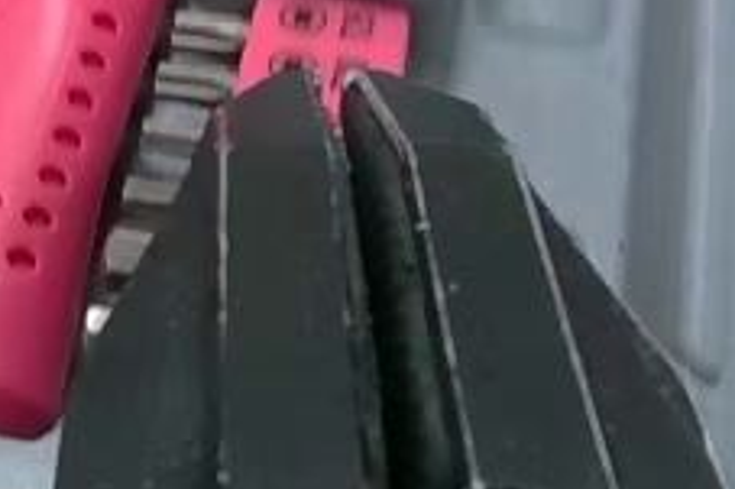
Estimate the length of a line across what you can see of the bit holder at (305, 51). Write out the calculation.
Actual size ≈ 1.5 cm
Edges: (247, 40), (402, 71)
Apparent size = √((402 − 247)² + (71 − 40)²) = 158 px
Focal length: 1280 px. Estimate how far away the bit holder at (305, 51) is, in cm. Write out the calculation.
Distance from the camera = focal length × actual size / apparent size = 1280 × 1.5 / 158 = 12.2 cm
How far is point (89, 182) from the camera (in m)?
0.118
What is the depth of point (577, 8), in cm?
13.6
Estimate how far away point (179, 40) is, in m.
0.130
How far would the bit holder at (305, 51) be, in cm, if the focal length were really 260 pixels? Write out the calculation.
Distance from the camera = focal length × actual size / apparent size = 260 × 1.5 / 158 = 2.5 cm
